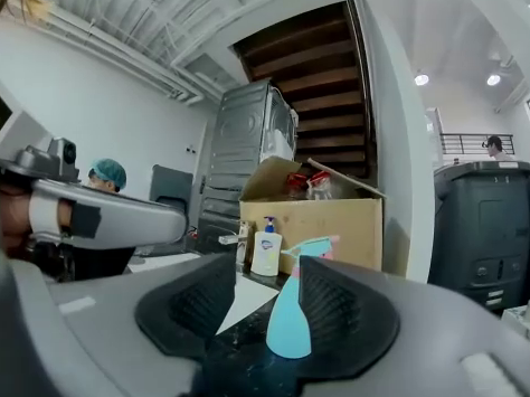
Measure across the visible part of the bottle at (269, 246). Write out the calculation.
Actual size ~ 9.0 cm
Edges: (253, 244), (280, 248)
Apparent size = sqrt((280 - 253)**2 + (248 - 244)**2) = 27 px
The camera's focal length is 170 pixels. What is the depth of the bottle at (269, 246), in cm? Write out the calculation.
Depth = focal length * actual size / apparent size = 170 * 9.0 / 27 = 56.7 cm
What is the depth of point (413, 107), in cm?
59.1
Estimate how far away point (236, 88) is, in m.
1.305
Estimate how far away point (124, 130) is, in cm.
184.7
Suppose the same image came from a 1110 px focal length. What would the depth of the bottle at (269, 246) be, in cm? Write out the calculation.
Depth = focal length * actual size / apparent size = 1110 * 9.0 / 27 = 370.0 cm
